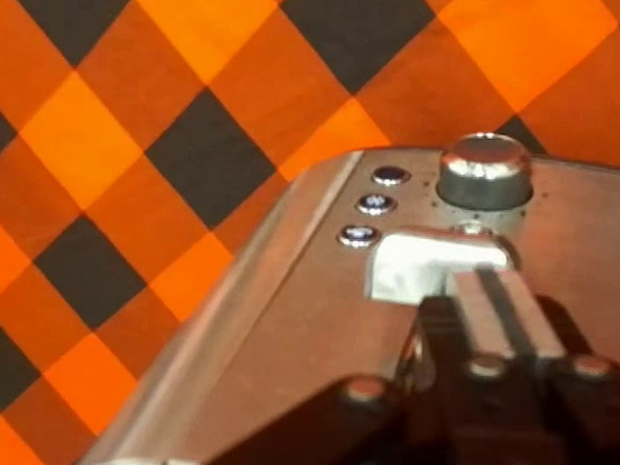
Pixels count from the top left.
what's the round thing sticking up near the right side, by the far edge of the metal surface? it's a control knob with a shiny rim.
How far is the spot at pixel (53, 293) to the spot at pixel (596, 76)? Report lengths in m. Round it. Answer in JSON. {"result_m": 0.24}
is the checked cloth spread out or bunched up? spread out flat
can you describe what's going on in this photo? a dark gripper is reaching in from the bottom right over a silvery metal appliance that looks like a toaster, with a dial, a lever and some small buttons. the appliance sits on a cloth with an orange and black checked pattern.
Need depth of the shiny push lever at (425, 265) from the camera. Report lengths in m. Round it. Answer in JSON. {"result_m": 0.19}
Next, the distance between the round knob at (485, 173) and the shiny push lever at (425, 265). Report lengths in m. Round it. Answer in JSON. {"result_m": 0.05}
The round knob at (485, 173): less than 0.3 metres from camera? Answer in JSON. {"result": true}
